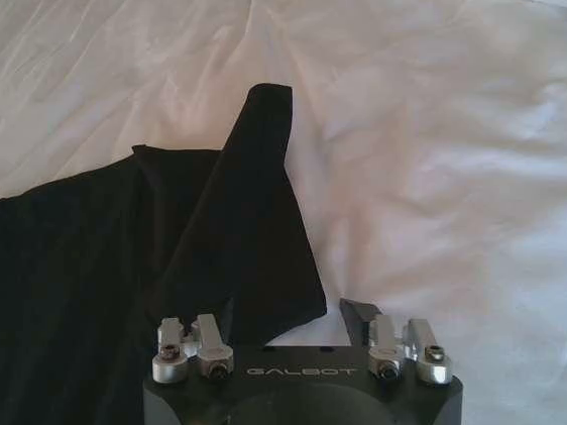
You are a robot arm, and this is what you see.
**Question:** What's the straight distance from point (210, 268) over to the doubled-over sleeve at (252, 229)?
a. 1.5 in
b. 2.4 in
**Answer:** a.

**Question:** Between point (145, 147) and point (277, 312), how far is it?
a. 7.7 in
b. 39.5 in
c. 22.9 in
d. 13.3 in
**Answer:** a.

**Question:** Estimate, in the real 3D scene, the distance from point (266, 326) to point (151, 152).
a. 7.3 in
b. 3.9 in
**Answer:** a.

